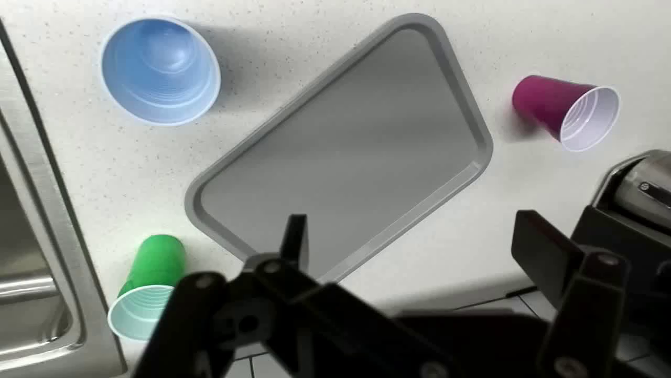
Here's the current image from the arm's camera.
Which would be the incorrect pick if the instruction was 'take the one on the right in this view', the blue cup seen at (161, 74) or the magenta cup seen at (583, 118)? The blue cup
In pixel coordinates with the origin at the top-left and y increasing downward, which has the larger y value: the magenta cup seen at (583, 118) or the green cup seen at (157, 269)? The green cup
If a lid made to fit the magenta cup seen at (583, 118) were put over the grey tray seen at (371, 148), would it be too small? Yes
Rotate the picture so its right edge becomes the top. Is the magenta cup seen at (583, 118) now above or below the green cup seen at (157, 269)? Above
Is the magenta cup seen at (583, 118) more likely than the grey tray seen at (371, 148) to fit entirely within the robot hand? Yes
